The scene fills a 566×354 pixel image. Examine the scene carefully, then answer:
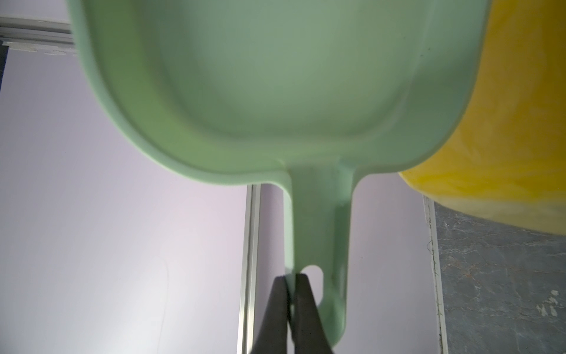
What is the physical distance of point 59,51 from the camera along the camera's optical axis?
0.444 meters

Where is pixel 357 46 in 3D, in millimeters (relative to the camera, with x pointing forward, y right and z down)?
(96, 34, -57)

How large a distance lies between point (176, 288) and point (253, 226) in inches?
7.68

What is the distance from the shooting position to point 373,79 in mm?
103

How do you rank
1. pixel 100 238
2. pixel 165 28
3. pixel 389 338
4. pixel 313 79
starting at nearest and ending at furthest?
1. pixel 165 28
2. pixel 313 79
3. pixel 100 238
4. pixel 389 338

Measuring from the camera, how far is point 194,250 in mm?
419

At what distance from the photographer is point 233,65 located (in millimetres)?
79

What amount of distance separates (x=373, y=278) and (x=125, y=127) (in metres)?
0.528

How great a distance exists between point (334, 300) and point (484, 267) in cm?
38.4

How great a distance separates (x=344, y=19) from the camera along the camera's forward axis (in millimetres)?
90

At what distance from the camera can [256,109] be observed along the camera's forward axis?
88 millimetres

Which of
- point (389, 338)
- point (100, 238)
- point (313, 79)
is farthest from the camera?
point (389, 338)

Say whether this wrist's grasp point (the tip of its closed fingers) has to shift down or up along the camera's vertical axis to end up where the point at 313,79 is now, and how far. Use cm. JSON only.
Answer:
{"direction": "up", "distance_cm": 9.2}

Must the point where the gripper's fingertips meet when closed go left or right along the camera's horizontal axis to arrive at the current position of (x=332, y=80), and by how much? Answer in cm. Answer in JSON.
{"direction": "right", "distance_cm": 2.3}

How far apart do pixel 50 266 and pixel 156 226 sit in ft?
0.652

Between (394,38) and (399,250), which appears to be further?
(399,250)

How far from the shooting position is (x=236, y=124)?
8.7 centimetres

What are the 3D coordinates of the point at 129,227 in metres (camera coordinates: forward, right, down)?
(0.413, -0.326, 0.103)

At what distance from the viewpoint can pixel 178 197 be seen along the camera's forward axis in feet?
1.417

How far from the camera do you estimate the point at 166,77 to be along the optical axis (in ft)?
0.236

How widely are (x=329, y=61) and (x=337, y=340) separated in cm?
11.9

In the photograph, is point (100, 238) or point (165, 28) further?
point (100, 238)

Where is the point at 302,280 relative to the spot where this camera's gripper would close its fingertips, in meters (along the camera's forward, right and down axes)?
(-0.008, 0.008, -0.008)

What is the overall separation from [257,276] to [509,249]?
16.23 inches

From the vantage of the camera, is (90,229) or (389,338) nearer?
(90,229)

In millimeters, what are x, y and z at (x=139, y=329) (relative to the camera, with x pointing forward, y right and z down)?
(389, -287, 282)

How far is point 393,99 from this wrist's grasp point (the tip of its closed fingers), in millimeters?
107
